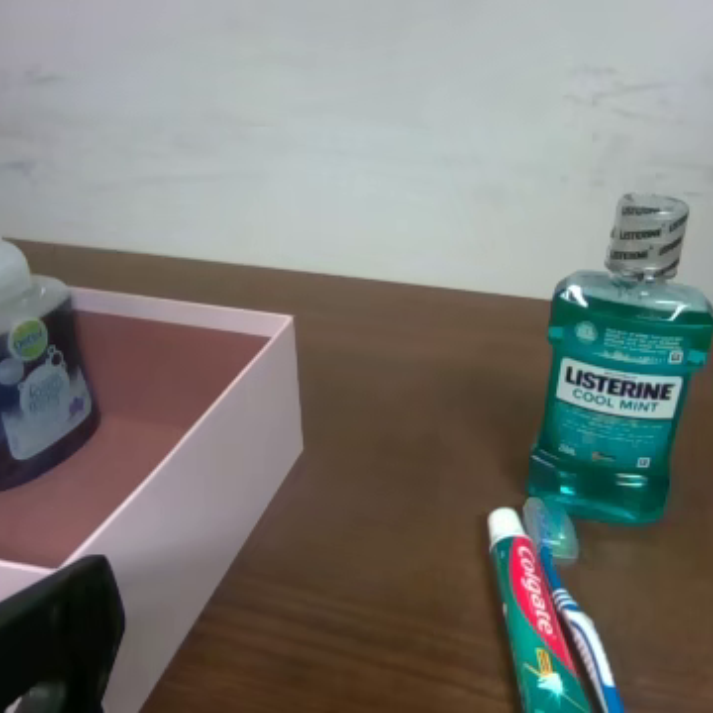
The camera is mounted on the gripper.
**If the soap box at x=220, y=456 were pushed a little toward the left edge of the frame, would it get farther from the centre?**
yes

**If the gripper must move away from the toothpaste tube, should it shift left or right in this view?**
left

**If the soap box at x=220, y=456 were pushed sideways toward the image's middle, would it go right or left?**
right

**Would the right arm have the shorter reach to the toothpaste tube, if arms stood at the photo's left and right edges?**
yes

**If you pan a magnifier downward starting at the photo's top edge, which of the teal mouthwash bottle at x=634, y=319 or the toothpaste tube does it pass over first?**
the teal mouthwash bottle

